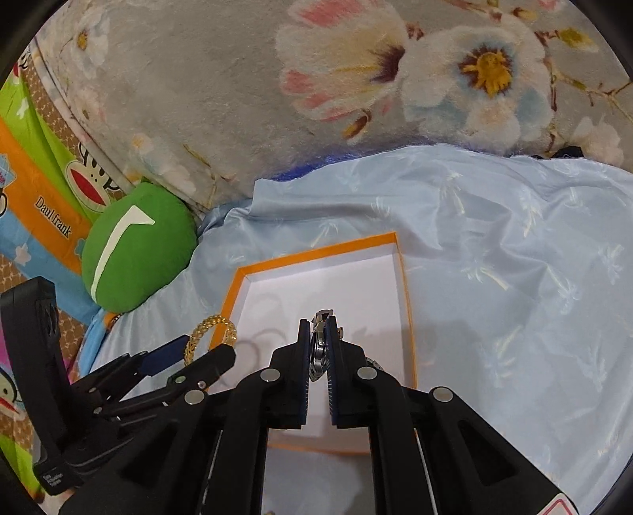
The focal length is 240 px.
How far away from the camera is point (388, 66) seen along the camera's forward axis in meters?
0.203

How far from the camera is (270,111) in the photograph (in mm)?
293

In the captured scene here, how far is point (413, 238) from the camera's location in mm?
247

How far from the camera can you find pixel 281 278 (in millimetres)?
312

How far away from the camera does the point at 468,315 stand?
18.3 centimetres

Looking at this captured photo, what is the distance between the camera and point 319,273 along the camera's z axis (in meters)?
0.290

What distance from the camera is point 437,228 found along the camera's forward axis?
23.7cm

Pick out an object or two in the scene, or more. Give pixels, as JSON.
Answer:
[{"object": "silver metal watch band", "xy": [319, 349]}, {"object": "cartoon-print sheet", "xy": [36, 206]}]

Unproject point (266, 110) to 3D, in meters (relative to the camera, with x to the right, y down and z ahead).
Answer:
(-0.075, -0.222, 0.293)

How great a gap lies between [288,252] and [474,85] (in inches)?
13.05

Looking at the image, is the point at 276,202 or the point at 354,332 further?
the point at 276,202

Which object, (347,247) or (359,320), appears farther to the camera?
(347,247)

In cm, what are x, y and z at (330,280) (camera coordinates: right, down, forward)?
(1.4, 1.5, 27.6)

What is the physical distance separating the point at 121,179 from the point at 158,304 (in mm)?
388

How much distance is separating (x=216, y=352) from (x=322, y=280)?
0.521 feet

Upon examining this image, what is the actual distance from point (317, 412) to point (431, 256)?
18.9 cm

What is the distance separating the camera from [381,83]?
0.225 meters

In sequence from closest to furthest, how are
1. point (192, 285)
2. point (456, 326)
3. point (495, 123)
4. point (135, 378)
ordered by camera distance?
point (135, 378) → point (456, 326) → point (495, 123) → point (192, 285)
